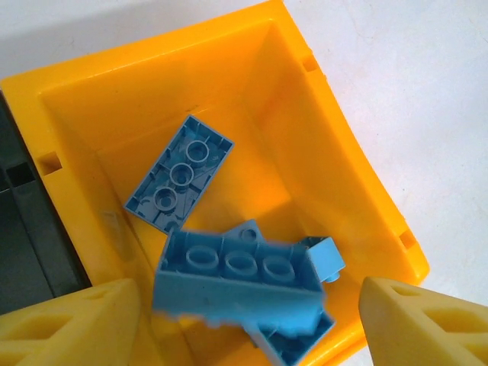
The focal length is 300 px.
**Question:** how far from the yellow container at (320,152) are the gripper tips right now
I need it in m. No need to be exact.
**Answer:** My estimate: 0.08 m.

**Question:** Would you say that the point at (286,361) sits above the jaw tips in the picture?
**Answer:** No.

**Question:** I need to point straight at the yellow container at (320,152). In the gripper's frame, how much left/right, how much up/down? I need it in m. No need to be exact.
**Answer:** Shift 0.04 m right and 0.02 m up.

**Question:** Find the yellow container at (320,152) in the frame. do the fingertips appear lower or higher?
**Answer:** The fingertips are lower in the frame.

